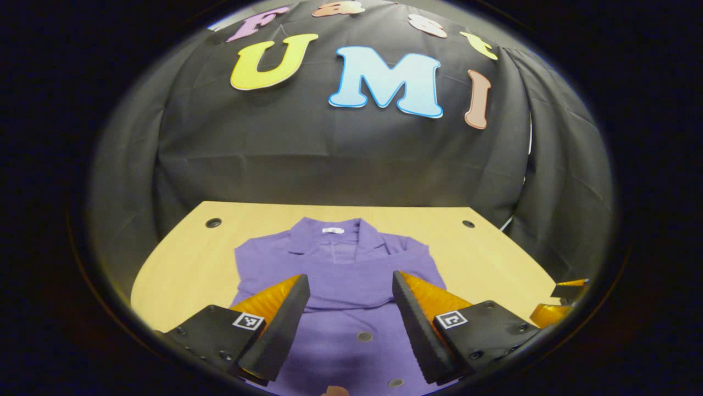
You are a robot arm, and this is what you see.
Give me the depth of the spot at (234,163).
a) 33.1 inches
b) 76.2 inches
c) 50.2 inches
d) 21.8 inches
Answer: d
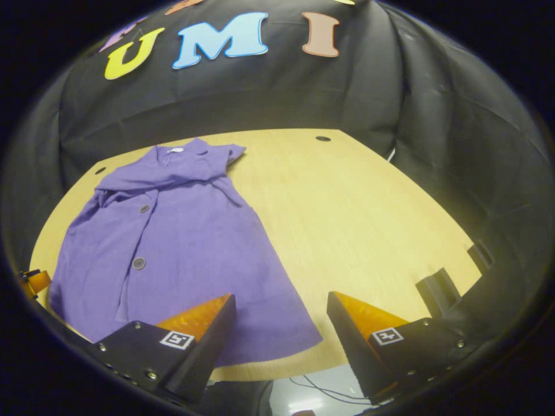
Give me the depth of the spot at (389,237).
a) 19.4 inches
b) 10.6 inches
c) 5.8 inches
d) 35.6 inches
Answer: b
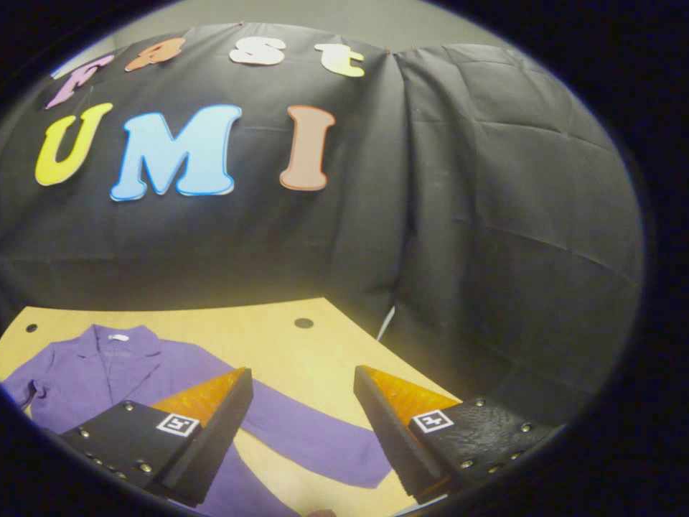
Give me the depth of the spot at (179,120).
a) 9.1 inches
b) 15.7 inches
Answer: b
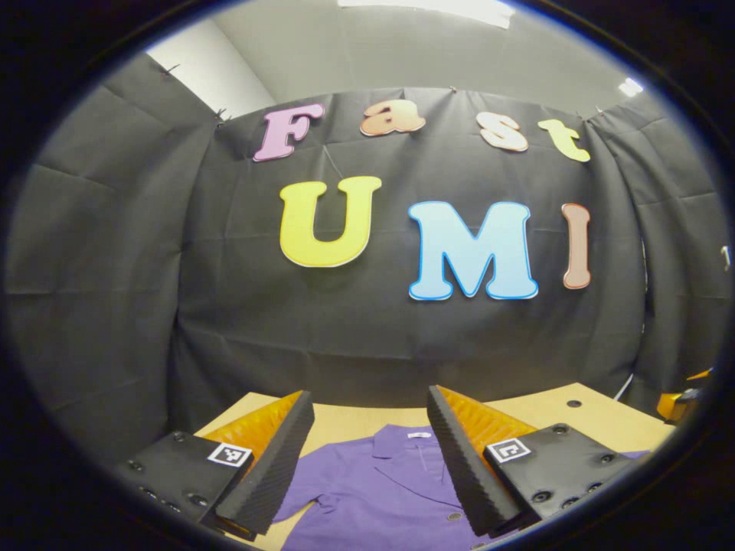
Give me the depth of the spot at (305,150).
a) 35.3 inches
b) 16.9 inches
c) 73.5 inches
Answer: a
